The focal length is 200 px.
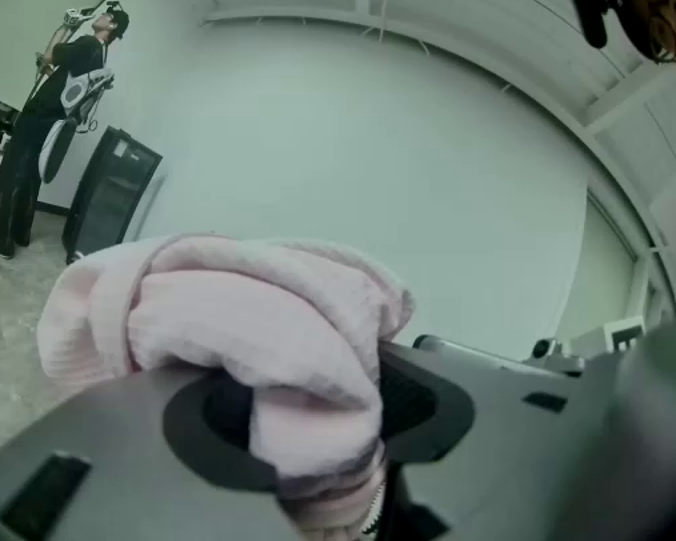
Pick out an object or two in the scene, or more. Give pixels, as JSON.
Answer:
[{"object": "person", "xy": [39, 128]}, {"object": "fabric", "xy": [255, 316]}]

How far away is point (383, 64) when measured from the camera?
102.7 centimetres

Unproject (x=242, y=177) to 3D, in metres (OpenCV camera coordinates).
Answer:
(-0.610, -0.582, 1.104)

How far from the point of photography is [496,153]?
100.9 cm

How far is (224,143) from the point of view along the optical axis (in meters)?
1.099

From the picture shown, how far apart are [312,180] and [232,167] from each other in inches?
22.37

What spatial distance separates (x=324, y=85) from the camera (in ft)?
3.458

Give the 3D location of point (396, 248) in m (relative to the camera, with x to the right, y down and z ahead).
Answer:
(0.313, -0.113, 1.047)

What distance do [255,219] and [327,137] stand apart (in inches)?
26.46

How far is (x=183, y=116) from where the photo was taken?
3.595ft

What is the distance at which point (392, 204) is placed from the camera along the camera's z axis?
1048 millimetres

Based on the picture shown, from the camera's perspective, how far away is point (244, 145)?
1.095 metres

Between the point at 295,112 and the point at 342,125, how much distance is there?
1.134 ft

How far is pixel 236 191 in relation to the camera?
1107 millimetres

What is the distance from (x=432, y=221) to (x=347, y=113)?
86.4 cm
